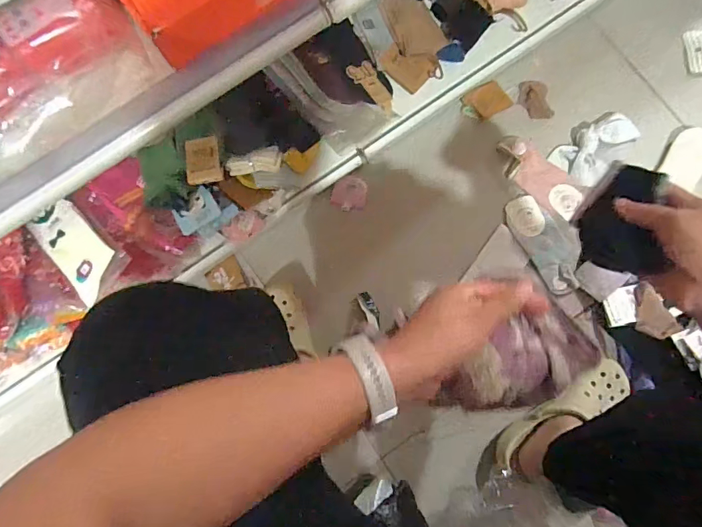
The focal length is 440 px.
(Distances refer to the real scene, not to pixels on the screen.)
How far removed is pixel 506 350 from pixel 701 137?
76.3cm

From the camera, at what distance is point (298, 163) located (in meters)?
0.689

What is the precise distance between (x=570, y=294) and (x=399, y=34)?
535 mm

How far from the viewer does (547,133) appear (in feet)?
2.827

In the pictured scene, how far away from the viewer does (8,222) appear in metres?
0.433

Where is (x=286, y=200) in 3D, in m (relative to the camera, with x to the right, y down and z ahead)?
(-0.104, -0.101, 0.708)

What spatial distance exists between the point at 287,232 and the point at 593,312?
571 millimetres

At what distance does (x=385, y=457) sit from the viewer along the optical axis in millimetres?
766

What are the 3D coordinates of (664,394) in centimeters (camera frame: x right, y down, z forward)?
(50.2, 21.0, 70.7)

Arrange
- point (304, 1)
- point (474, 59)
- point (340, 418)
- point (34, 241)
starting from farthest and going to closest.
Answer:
point (474, 59) → point (34, 241) → point (304, 1) → point (340, 418)

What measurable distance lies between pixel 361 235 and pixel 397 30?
0.355m

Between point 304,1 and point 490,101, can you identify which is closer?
point 304,1

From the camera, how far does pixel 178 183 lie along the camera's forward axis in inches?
25.49

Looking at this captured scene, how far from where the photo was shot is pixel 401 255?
853mm

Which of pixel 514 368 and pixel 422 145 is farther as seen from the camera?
pixel 422 145

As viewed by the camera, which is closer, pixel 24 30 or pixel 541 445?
pixel 24 30

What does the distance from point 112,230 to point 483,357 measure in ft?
1.820

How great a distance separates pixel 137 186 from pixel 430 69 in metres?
0.500

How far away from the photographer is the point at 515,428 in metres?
0.723

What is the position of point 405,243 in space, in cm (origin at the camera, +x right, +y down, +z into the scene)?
(10.4, -3.8, 85.0)

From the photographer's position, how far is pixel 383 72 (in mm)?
725

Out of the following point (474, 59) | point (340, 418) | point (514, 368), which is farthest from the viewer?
point (474, 59)

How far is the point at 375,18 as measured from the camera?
71.4 centimetres
